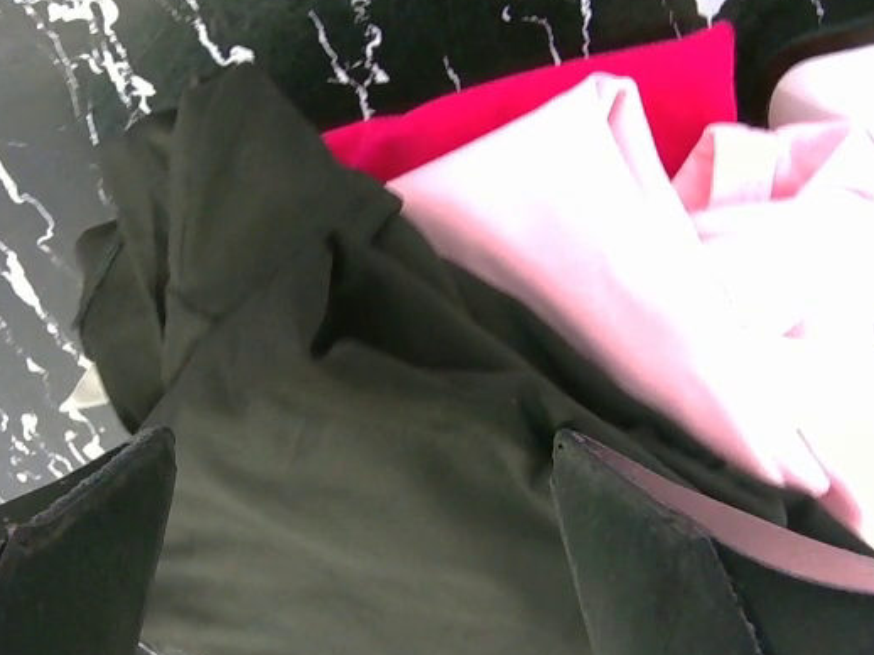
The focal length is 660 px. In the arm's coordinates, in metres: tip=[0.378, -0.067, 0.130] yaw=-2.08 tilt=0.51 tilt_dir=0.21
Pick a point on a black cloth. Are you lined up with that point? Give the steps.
Black cloth: at (365, 404)
Going straight down, the gripper lands at: (365, 435)
Error right in the image ≈ 0.000 m
Error up in the image ≈ 0.009 m
Image right, in the arm's axes = (cos(yaw), sin(yaw)) = (cos(-2.08), sin(-2.08)) = (-0.487, -0.873)
Image up, in the arm's axes = (-sin(yaw), cos(yaw)) = (0.873, -0.487)
Move = error right × image right + error up × image up = 0.000 × (-0.487, -0.873) + 0.009 × (0.873, -0.487) = (0.008, -0.004) m
New position = tip + move = (0.378, -0.067) + (0.008, -0.004) = (0.386, -0.071) m
Distance to move = √(0.008² + (-0.004)²) = 0.009 m
Lined up (within 0.02 m)? 0.009 < 0.02, so yes
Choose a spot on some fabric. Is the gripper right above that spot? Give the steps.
Fabric: at (728, 289)
Going straight down, the gripper lands at: (365, 435)
Error right in the image ≈ 0.074 m
Error up in the image ≈ 0.029 m
Image right, in the arm's axes = (cos(yaw), sin(yaw)) = (cos(-2.08), sin(-2.08)) = (-0.487, -0.873)
Image up, in the arm's axes = (-sin(yaw), cos(yaw)) = (0.873, -0.487)
Move = error right × image right + error up × image up = 0.074 × (-0.487, -0.873) + 0.029 × (0.873, -0.487) = (-0.011, -0.079) m
New position = tip + move = (0.378, -0.067) + (-0.011, -0.079) = (0.367, -0.146) m
Distance to move = √((-0.011)² + (-0.079)²) = 0.080 m
Lined up (within 0.02 m)? 0.080 ≥ 0.02, so no
